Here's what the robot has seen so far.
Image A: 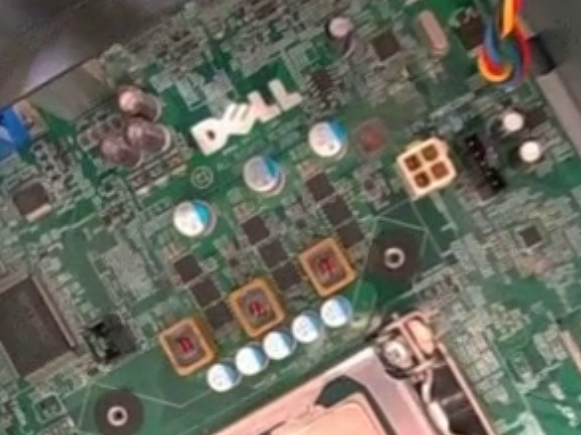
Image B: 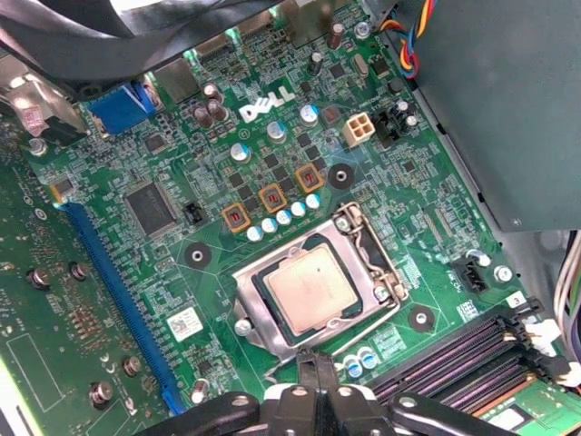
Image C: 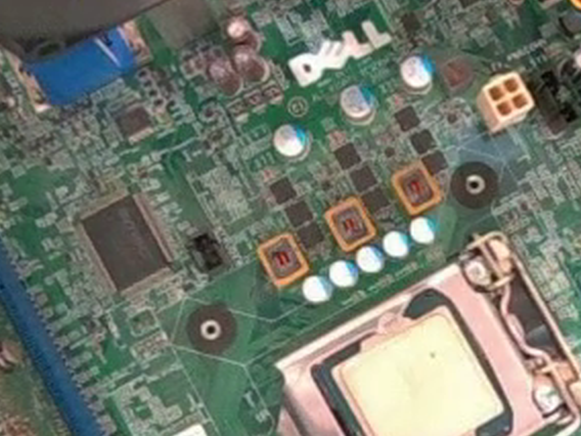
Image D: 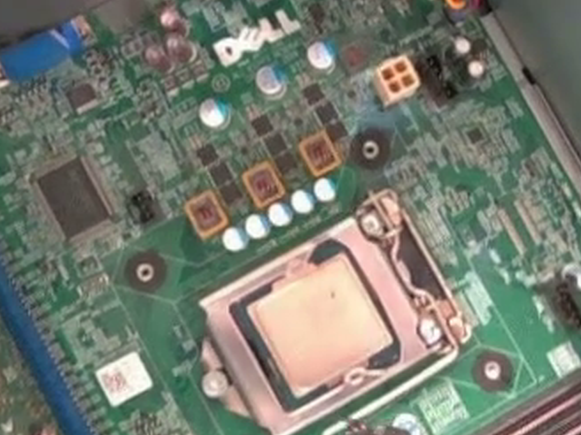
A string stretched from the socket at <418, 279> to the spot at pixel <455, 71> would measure 64 millimeters.
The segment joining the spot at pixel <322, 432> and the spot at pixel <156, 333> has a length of 57 millimeters.
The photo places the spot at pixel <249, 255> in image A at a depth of 188 millimeters.
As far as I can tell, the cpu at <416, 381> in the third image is 194 millimeters from the camera.
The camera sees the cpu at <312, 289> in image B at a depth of 159 millimeters.
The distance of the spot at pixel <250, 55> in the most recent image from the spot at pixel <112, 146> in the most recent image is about 49 millimeters.
